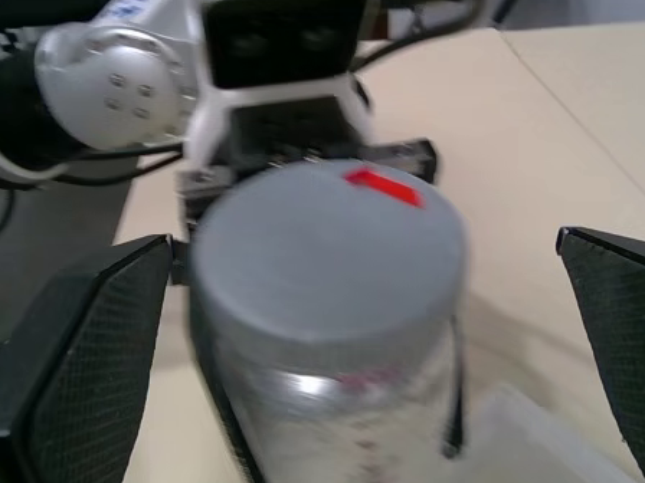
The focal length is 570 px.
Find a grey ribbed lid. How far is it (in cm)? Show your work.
Location: (326, 275)
Opposite edges: (193, 268), (464, 268)
Size in pixels = 464 − 193 = 271 px
Actual size ≈ 4.7 cm
Distance from the camera = focal length × actual size ÷ size in pixels = 570 × 4.7 ÷ 271 = 9.9 cm
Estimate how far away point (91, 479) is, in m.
0.07
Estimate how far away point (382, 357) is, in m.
0.09
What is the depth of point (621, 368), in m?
0.08
